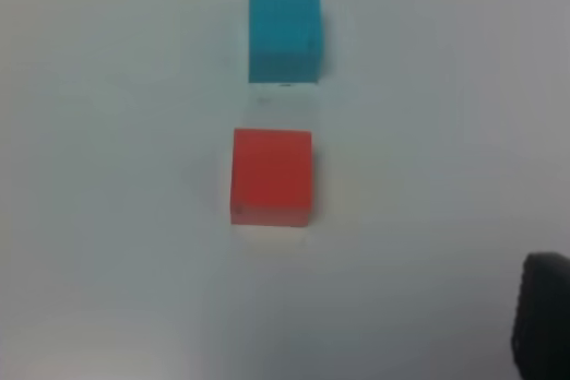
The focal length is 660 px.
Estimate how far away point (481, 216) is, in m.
0.341
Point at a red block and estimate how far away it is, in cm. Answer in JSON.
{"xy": [272, 159], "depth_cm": 32.3}
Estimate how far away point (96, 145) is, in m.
0.366
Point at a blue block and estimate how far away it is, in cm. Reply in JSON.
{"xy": [284, 14], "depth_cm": 35.5}
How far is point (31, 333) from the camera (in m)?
0.325
